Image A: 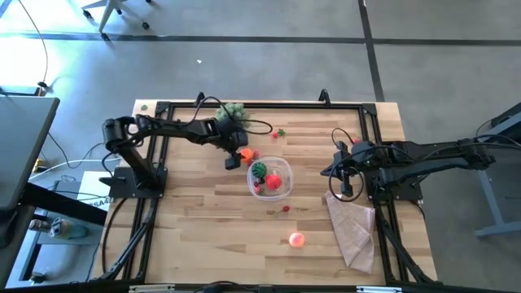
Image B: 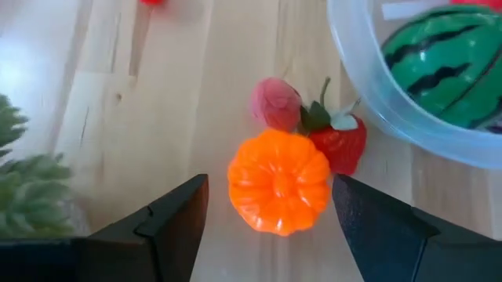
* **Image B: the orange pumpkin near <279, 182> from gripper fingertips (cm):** 1.0
